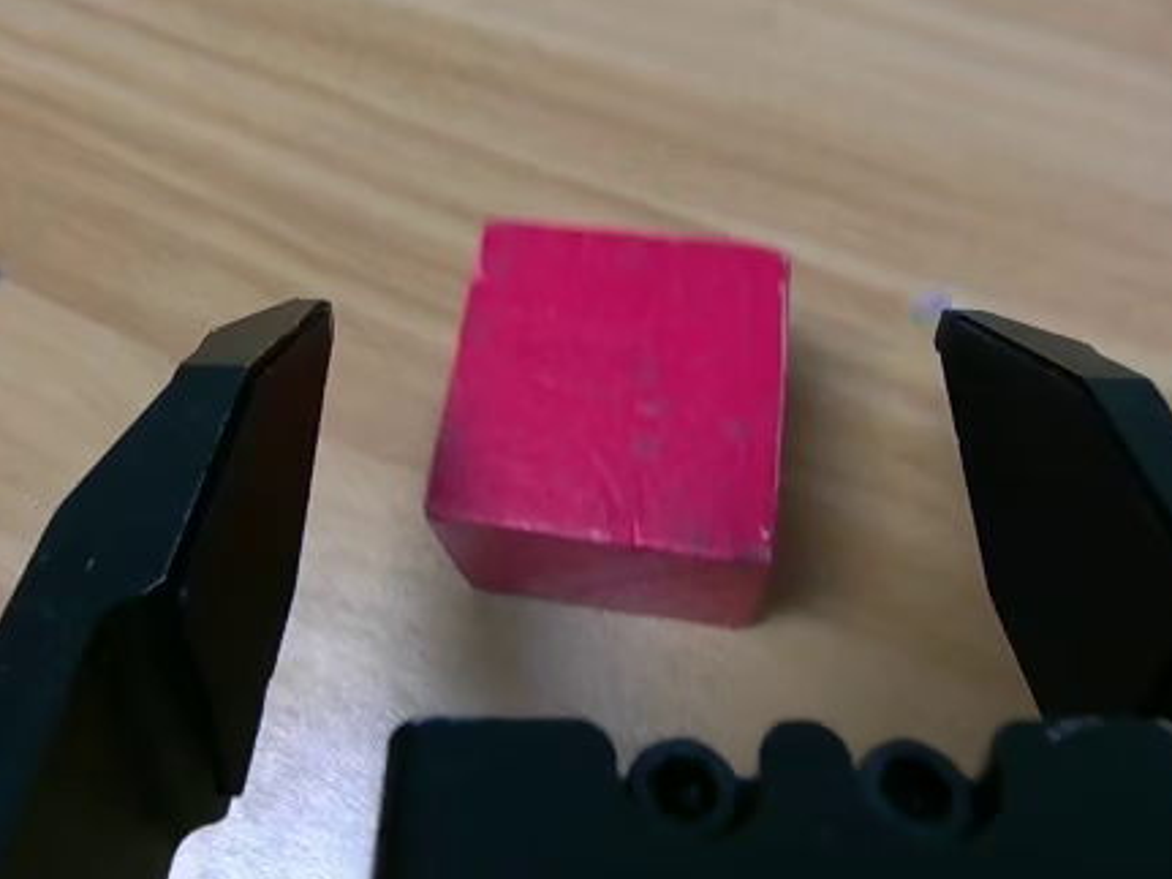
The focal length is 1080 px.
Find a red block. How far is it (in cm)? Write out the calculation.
Location: (626, 420)
Endpoints: (448, 397), (782, 440)
Apparent span = sqrt((782 - 448)^2 + (440 - 397)^2) = 337 px
True span: about 4.2 cm
Depth = focal length * true span / apparent span = 1080 * 4.2 / 337 = 13.5 cm
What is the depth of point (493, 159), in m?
0.20
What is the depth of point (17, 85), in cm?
22.5
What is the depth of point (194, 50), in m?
0.22
